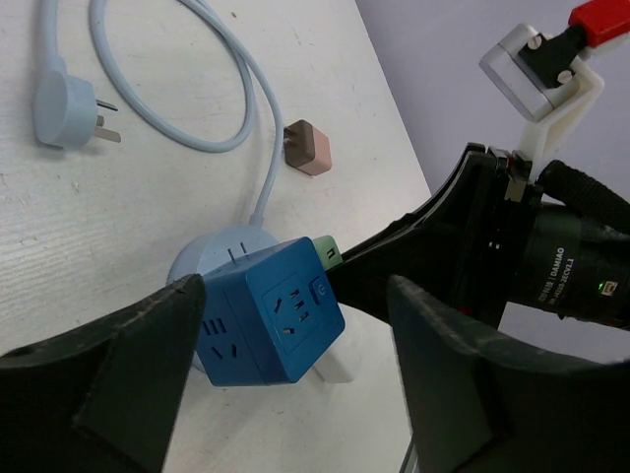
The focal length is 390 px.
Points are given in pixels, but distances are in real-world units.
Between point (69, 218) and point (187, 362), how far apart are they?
0.123 m

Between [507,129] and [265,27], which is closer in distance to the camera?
[265,27]

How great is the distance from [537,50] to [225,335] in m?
0.194

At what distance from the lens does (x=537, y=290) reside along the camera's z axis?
0.187 m

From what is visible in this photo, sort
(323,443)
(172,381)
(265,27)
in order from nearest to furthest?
(172,381) → (323,443) → (265,27)

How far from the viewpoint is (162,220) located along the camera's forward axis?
0.819ft

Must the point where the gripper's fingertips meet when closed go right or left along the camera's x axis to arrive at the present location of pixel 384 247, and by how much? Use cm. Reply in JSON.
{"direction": "right", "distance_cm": 4.8}

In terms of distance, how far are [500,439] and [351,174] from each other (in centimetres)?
43.2

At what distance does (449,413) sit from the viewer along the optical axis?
8.4 centimetres

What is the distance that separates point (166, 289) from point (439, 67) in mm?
711

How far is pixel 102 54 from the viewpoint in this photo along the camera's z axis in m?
0.243

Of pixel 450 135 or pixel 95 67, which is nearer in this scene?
pixel 95 67

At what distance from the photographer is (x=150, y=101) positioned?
0.266m

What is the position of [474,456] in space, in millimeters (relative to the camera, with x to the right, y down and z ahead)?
(32, 42, 74)

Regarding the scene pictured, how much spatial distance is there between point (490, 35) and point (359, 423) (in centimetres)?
63.8

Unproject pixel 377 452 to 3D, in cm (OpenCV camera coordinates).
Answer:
(6.7, 20.5, 37.0)

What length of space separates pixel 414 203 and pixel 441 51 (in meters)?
0.284

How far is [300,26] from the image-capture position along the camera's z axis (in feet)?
1.569

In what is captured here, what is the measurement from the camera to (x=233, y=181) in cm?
31.1

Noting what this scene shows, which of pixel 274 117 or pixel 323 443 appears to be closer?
pixel 323 443

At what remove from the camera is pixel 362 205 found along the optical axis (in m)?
0.483

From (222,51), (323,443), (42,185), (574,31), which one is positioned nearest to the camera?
(574,31)

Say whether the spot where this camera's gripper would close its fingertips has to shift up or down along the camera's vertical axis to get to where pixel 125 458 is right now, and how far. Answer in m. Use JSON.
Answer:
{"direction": "down", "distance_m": 0.034}

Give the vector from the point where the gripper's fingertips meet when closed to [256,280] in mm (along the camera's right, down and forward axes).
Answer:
(-18, 2, 29)

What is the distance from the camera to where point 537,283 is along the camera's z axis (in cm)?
18.6

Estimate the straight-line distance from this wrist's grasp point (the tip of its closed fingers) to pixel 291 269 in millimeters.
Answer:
48

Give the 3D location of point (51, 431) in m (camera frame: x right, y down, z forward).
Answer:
(-0.044, 0.032, 0.065)
